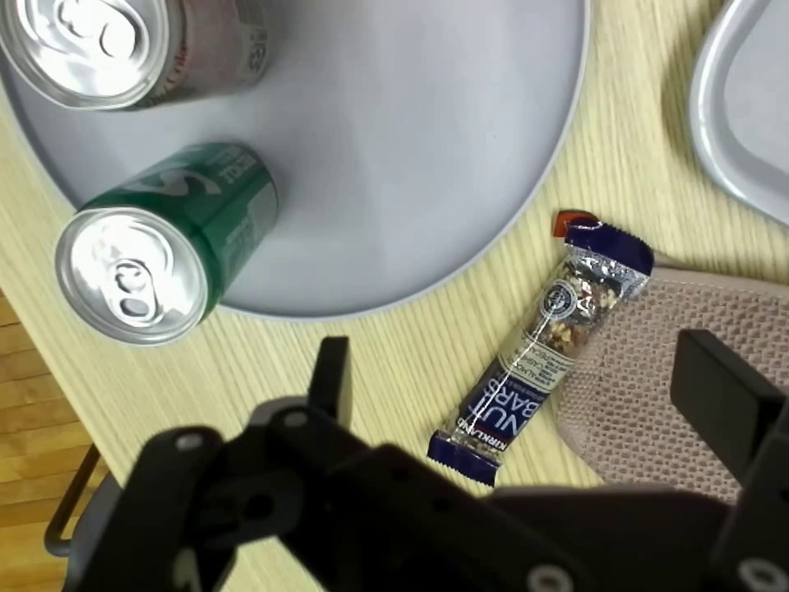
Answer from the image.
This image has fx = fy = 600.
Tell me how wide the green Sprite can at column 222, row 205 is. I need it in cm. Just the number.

5.3

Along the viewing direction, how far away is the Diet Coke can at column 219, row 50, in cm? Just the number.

21.1

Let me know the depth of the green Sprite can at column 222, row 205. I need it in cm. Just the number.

23.0

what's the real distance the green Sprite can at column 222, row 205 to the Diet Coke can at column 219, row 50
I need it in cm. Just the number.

5.6

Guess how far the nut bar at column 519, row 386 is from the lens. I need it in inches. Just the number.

12.3

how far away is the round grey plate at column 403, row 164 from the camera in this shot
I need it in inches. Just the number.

11.5

